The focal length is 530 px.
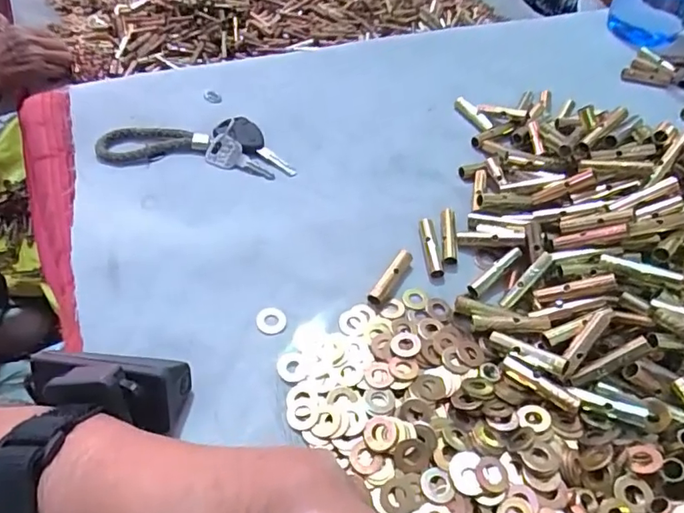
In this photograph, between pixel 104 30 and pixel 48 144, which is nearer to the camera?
pixel 48 144

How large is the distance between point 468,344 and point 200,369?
0.495 ft

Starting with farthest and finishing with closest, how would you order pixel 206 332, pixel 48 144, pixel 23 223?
1. pixel 23 223
2. pixel 48 144
3. pixel 206 332

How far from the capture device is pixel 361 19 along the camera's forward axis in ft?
2.85

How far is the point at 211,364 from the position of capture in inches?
11.26

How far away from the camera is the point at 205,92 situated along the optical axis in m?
0.43

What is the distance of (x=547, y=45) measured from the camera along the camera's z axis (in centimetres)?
53.2

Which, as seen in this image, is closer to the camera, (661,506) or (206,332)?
(661,506)

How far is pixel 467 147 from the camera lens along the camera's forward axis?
16.95 inches

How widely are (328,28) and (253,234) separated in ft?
1.96

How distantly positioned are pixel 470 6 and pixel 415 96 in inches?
27.65

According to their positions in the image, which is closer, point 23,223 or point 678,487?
point 678,487

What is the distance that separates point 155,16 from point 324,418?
0.81m

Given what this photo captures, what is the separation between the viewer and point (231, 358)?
0.29 m

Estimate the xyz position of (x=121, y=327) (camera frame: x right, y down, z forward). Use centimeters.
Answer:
(-12.2, 3.9, 29.1)

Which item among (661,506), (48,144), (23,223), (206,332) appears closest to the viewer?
(661,506)

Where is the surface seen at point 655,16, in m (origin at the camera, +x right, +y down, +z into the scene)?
(0.329, -0.252, 0.554)

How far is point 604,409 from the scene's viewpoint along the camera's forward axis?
0.27 m

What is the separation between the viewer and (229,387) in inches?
11.03

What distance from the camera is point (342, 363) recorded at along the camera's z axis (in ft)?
0.96

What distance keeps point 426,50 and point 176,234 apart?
12.20 inches

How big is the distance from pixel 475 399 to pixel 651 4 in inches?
19.90

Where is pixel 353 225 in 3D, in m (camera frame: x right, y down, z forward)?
(0.008, -0.021, 0.357)
